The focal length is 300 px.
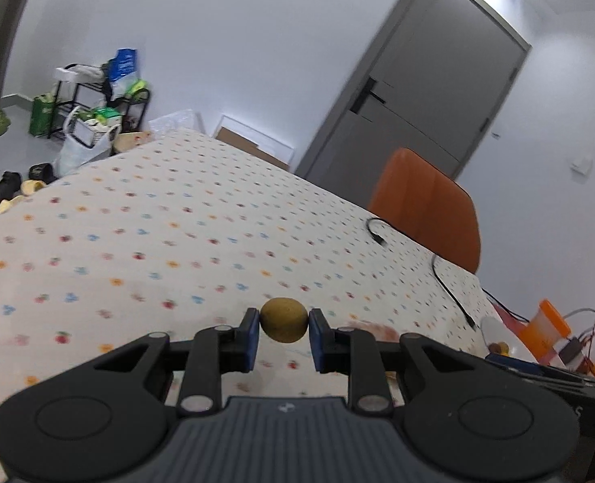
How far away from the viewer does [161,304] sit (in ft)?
0.563

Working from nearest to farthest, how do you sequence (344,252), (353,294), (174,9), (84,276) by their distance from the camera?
1. (84,276)
2. (353,294)
3. (344,252)
4. (174,9)

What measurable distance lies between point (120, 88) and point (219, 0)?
2.426 ft

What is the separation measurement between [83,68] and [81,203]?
5.814 feet

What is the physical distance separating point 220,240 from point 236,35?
1594 millimetres

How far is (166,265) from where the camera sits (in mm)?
200

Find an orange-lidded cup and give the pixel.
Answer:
(547,328)

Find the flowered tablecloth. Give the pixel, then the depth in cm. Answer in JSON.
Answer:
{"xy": [147, 237], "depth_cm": 21.3}

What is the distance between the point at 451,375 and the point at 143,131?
76.25 inches

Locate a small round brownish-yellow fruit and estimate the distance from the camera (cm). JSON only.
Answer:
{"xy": [283, 320], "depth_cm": 13.6}

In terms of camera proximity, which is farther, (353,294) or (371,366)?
(353,294)

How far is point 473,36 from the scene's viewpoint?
4.129 feet

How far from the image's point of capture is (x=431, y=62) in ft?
4.516

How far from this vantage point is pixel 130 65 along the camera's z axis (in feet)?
4.270

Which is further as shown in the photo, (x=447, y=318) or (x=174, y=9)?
(x=174, y=9)

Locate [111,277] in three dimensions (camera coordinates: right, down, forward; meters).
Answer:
(-0.118, 0.023, 0.164)

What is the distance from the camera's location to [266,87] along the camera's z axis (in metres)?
1.502

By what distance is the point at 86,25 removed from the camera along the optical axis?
1.204 metres

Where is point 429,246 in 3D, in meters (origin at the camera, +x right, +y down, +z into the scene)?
(0.365, 0.013, 0.778)

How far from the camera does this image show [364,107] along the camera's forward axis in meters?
1.532
